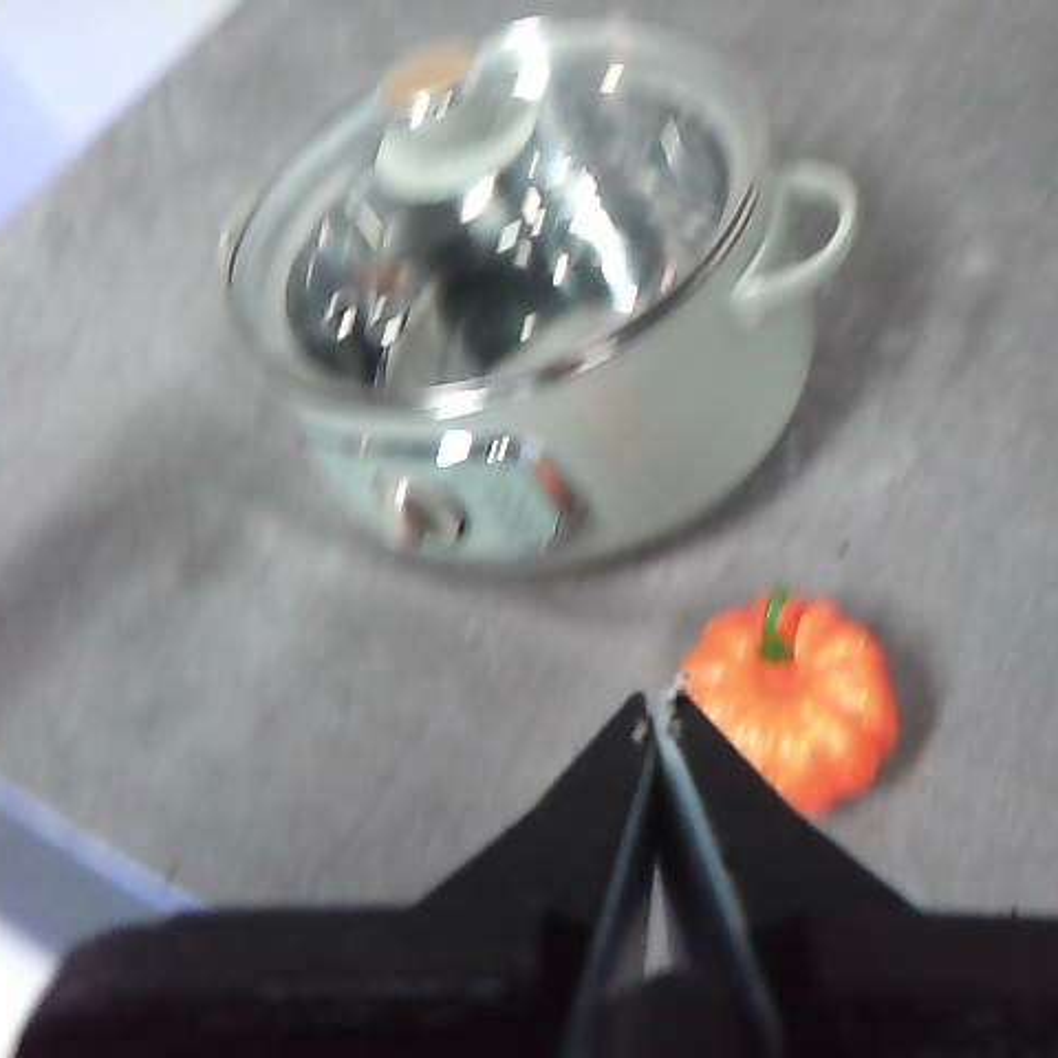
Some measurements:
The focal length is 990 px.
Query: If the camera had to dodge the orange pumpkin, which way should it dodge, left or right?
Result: Left.
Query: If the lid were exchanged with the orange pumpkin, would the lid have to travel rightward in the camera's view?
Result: Yes.
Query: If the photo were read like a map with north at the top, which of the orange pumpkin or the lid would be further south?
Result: The orange pumpkin.
